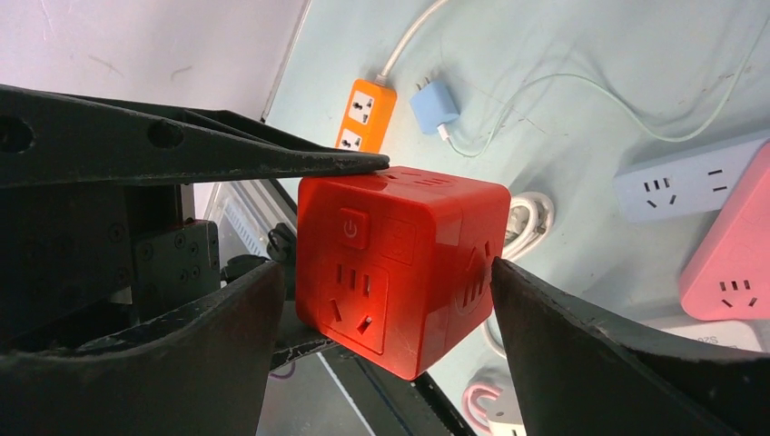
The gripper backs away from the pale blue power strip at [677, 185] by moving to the left.
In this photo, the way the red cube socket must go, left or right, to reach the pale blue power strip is right.
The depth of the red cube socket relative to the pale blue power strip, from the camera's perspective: closer.
